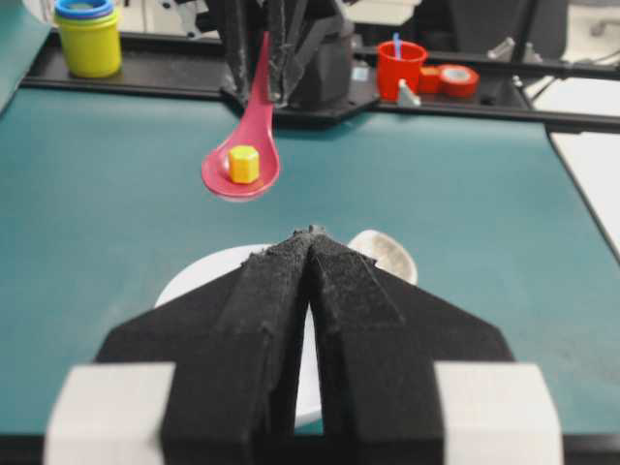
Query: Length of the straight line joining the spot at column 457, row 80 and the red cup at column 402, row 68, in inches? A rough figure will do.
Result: 3
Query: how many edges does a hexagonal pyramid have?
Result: A hexagonal pyramid has 12 edges.
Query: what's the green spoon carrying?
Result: the spoon is red, and it holds a small yellow block
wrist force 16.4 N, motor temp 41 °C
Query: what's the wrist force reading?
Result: 16.4 N
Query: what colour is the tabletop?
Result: dark teal green
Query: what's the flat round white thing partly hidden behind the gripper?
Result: looks like a plate
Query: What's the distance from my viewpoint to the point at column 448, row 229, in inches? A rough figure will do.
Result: 23
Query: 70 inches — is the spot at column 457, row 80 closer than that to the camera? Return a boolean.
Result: true
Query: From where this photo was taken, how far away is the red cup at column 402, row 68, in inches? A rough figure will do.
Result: 31
